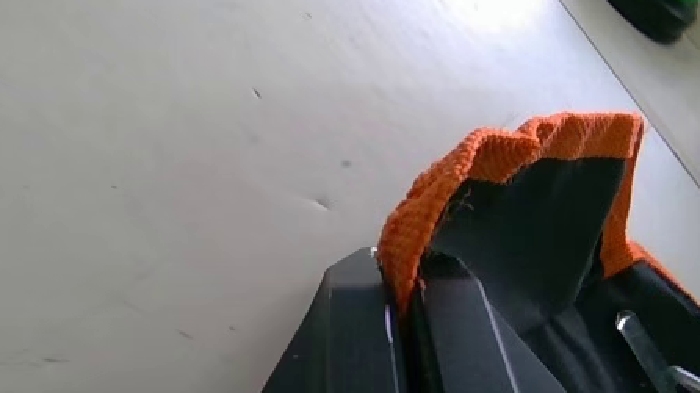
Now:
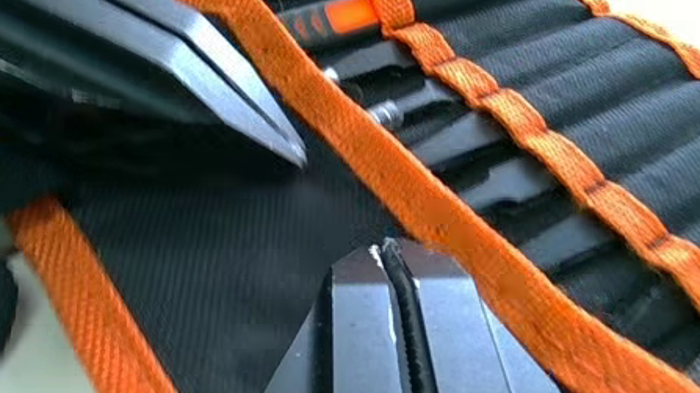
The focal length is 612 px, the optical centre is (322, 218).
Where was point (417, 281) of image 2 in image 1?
on the gripper
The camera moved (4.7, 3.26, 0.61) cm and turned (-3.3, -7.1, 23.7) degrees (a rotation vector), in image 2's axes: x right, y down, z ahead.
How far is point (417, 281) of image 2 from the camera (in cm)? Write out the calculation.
In image 1: it moves with the camera, so can't triangulate
Estimated depth ≈ 7.5 cm
